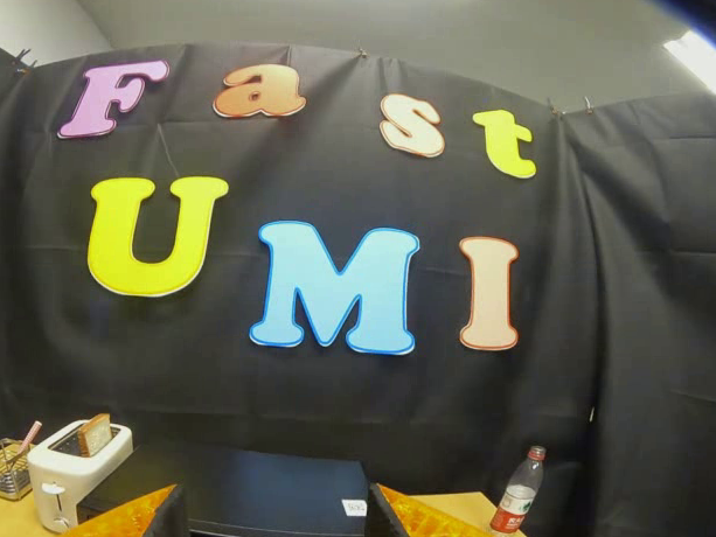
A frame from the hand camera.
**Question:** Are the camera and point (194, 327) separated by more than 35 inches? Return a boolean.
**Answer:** False

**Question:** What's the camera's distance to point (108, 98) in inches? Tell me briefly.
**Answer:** 29.6 inches or so.

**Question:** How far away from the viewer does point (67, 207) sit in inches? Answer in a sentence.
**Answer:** It's roughly 26.1 inches from the lens.

